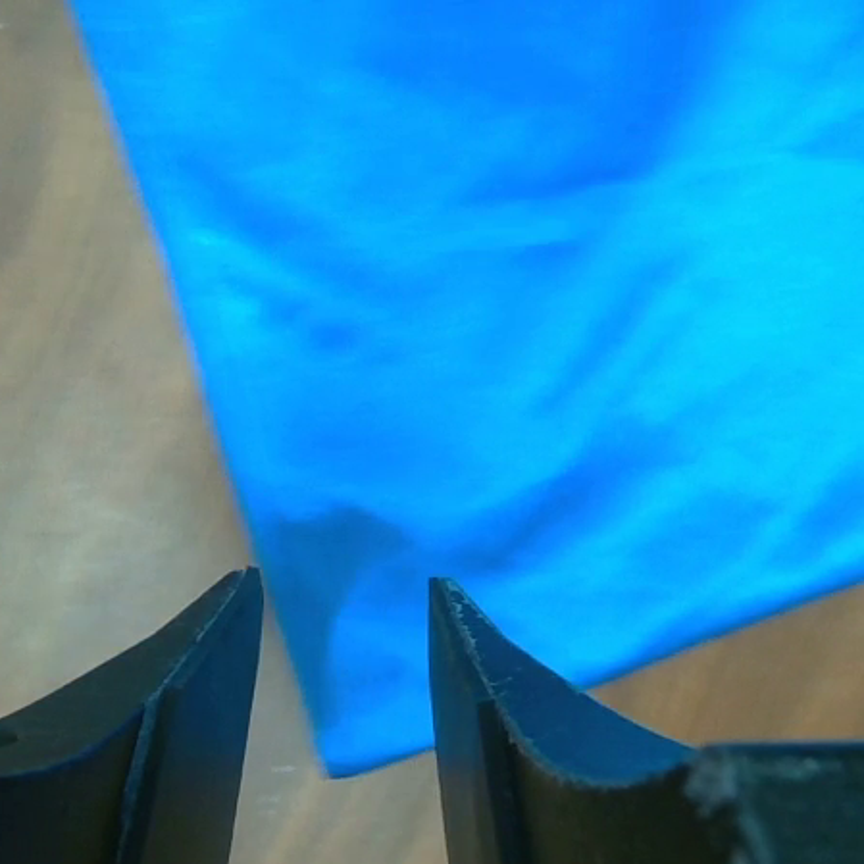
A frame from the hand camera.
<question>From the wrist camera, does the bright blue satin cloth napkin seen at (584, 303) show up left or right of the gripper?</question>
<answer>right</answer>
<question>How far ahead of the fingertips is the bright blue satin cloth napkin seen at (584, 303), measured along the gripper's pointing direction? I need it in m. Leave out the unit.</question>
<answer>0.082</answer>
